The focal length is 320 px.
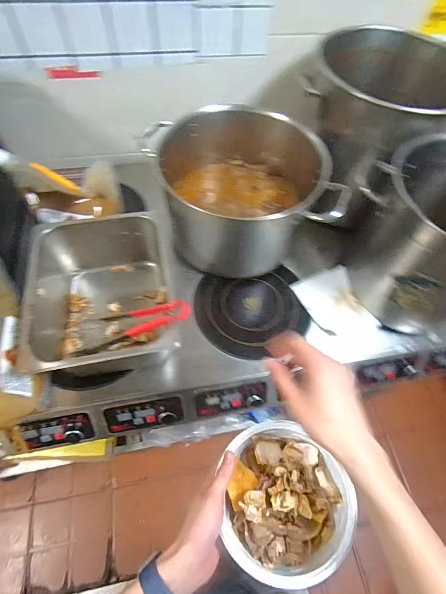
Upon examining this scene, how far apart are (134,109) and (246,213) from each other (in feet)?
1.529

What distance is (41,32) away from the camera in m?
0.744

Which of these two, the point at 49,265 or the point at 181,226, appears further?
the point at 181,226

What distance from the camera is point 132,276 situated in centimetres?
80.2

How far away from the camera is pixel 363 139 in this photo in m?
0.716

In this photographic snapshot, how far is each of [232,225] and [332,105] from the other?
1.110 ft

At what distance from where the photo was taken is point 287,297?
31.21 inches

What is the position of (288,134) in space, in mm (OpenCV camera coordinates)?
(161, -398, 792)

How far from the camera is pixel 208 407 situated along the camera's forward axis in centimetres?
69.9

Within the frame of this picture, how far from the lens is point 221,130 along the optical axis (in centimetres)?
81.0

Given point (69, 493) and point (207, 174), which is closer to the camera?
point (207, 174)

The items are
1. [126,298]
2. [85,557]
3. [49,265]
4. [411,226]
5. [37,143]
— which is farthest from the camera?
[85,557]

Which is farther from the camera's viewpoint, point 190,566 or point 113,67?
point 113,67

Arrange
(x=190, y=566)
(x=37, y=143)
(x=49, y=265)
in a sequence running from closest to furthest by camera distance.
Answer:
(x=190, y=566)
(x=49, y=265)
(x=37, y=143)

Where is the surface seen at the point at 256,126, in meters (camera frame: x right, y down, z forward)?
(0.083, -0.420, 0.795)

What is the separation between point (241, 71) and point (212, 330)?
0.693m

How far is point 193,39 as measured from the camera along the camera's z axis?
0.797 metres

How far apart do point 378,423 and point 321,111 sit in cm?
132.1

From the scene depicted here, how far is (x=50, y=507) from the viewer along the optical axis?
125.1cm

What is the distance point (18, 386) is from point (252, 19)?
0.950 meters

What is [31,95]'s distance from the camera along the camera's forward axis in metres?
0.832

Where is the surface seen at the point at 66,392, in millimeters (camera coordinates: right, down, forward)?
(-323, 197, 667)
